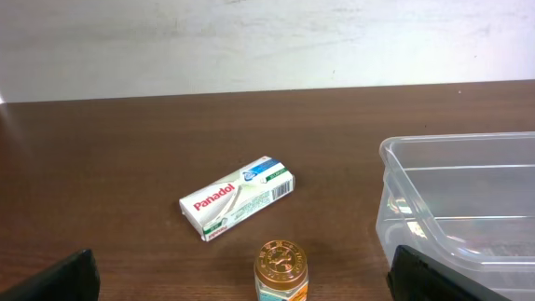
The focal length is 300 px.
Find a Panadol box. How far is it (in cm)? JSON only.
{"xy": [238, 198], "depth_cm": 32.2}
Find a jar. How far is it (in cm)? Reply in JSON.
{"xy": [281, 279], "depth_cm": 21.6}
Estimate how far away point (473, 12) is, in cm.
53.3
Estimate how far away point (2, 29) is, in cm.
56.5
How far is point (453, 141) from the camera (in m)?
0.261
